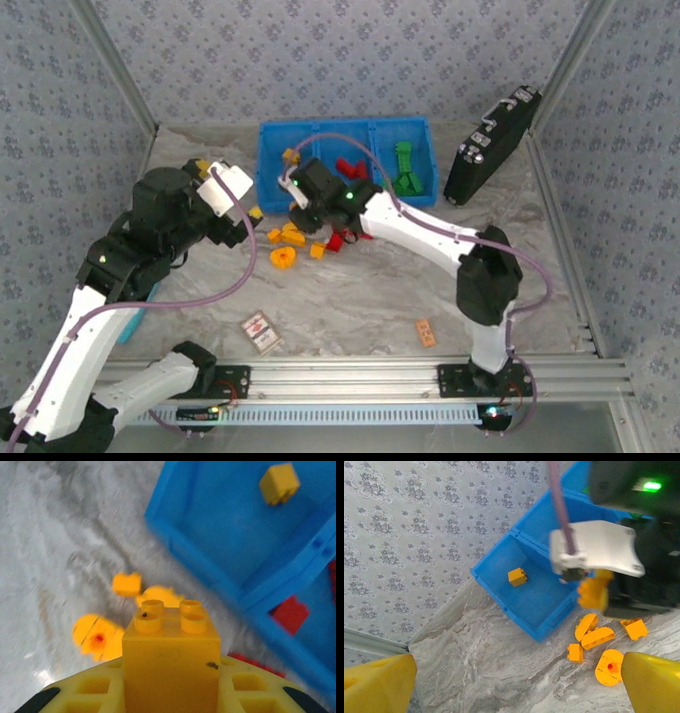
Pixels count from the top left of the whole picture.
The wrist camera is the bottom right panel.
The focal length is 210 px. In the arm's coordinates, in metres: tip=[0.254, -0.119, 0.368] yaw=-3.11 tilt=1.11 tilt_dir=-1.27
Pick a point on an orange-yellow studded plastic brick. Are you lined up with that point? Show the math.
Orange-yellow studded plastic brick: at (593, 592)
Going straight down, the gripper lands at: (614, 710)
Error right in the picture ≈ 0.028 m (as if seen from straight overhead; perspective puts the point's pixel left of the landing spot)
Error up in the picture ≈ 0.107 m
Picture right, in the arm's axes = (cos(yaw), sin(yaw)) = (cos(-3.11), sin(-3.11)) = (-1.000, -0.032)
Picture up, in the arm's axes = (-sin(yaw), cos(yaw)) = (0.032, -1.000)
Move = error right * picture right + error up * picture up = 0.028 * (-1.000, -0.032) + 0.107 * (0.032, -1.000) = (-0.025, -0.108) m
New position = tip + move = (0.254, -0.119) + (-0.025, -0.108) = (0.229, -0.227) m
Length of the move = sqrt((-0.025)^2 + (-0.108)^2) = 0.111 m
Lined up (within 0.02 m)? 0.111 >= 0.02, so no
